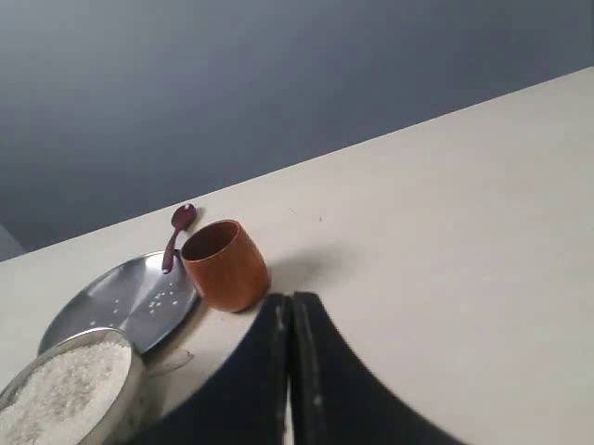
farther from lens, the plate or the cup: the plate
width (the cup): 6.9 cm
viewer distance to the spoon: 69.0 cm
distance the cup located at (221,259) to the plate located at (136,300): 19.1 cm
